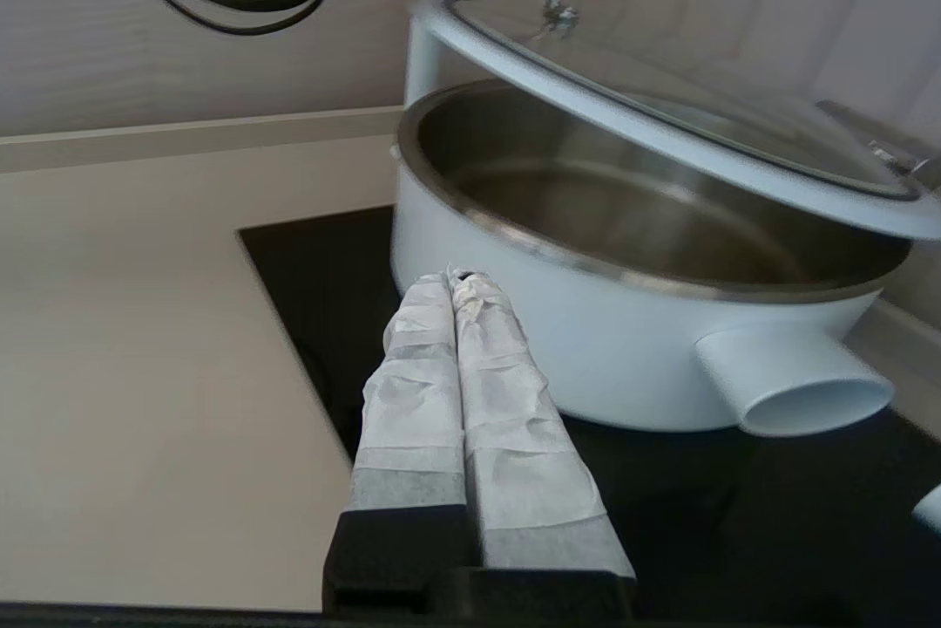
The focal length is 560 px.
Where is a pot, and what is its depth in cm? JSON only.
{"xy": [692, 290], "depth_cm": 26.3}
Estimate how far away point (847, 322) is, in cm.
29.6
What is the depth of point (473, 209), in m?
0.300
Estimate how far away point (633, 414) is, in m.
0.319
